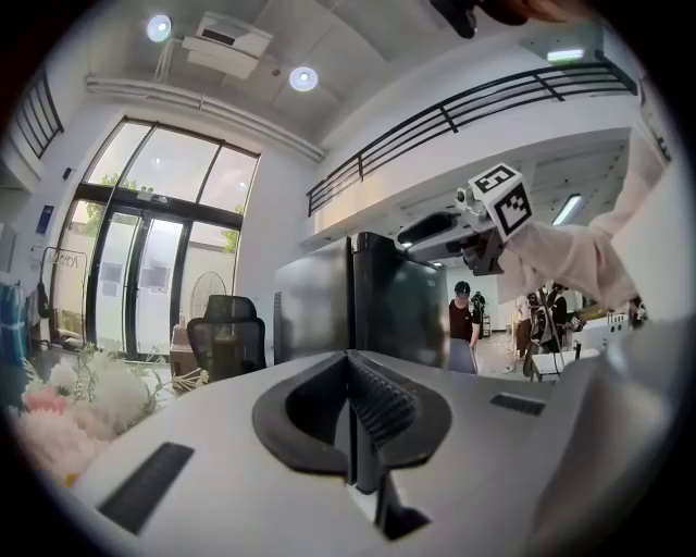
Check whether the distance from the camera to the surface at (278, 262) exceeds 2 m.
=> Yep.
Is it the case that the surface at (370, 270) lies farther from the camera than the surface at (305, 267)?
=> Nope.
How far is the fridge seen at (381, 299) from me, looking through this camera?
=> 0.237 m.
In this picture, how far from the camera is the surface at (392, 316)?
=> 0.248 m.
Which of the surface at (338, 284) and the surface at (373, 184) is the camera farther from?
=> The surface at (373, 184).
How far into the scene is the surface at (417, 138), counting from the camera?
=> 1.797 m.
How far are the surface at (417, 138) and the fridge seen at (381, 299) from each other?
=> 2.630 m.
